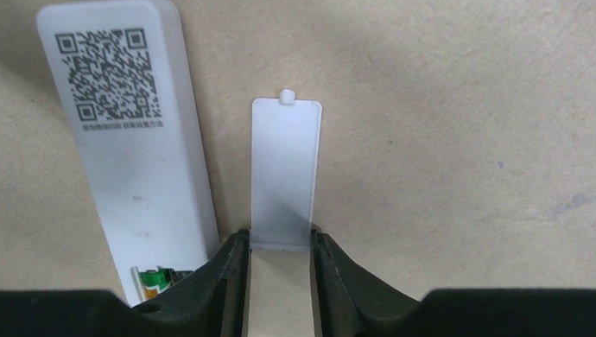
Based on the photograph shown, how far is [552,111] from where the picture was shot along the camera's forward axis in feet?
0.430

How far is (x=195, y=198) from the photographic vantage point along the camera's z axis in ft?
0.401

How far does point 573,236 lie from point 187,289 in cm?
15.3

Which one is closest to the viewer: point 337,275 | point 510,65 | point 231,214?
point 337,275

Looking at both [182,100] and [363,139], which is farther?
[363,139]

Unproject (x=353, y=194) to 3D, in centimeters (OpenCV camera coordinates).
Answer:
(2.1, 1.0, 14.5)

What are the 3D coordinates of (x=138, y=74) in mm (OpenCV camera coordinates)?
(-45, -27, 104)

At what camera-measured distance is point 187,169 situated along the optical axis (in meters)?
0.117

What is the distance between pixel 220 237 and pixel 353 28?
3.71 inches

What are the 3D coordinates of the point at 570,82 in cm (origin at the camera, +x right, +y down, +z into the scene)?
(9.1, -2.9, 12.7)

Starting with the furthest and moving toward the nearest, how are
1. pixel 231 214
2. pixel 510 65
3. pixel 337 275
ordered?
pixel 231 214, pixel 510 65, pixel 337 275

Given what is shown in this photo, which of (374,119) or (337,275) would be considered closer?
(337,275)

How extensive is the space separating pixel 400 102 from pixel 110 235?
0.111 meters

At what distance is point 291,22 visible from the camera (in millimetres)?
118

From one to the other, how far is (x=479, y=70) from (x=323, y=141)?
2.24 inches

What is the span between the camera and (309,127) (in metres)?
0.133

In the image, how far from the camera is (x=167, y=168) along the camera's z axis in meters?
0.117

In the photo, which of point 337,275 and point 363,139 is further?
point 363,139

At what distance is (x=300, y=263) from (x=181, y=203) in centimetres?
6.1

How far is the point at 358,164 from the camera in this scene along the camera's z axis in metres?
0.140

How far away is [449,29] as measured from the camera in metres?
0.119

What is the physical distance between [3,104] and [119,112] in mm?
57

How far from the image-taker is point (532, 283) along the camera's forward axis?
0.537 ft
